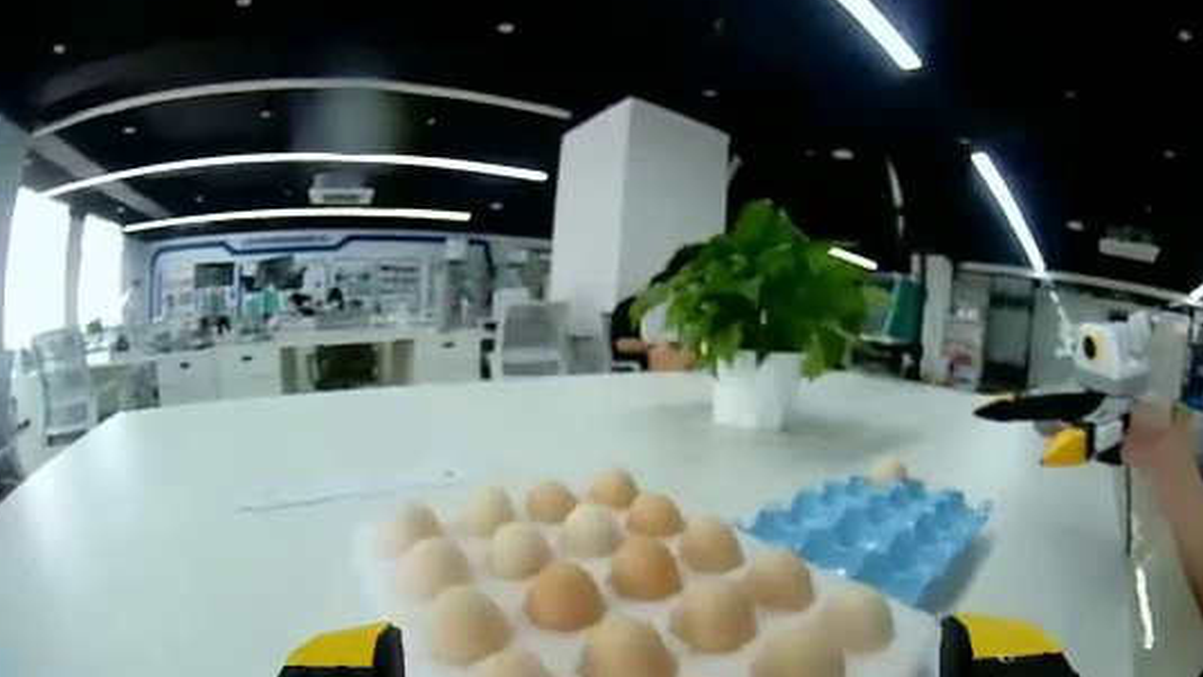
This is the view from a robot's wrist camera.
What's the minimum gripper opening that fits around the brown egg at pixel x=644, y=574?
Approx. 0.035 m
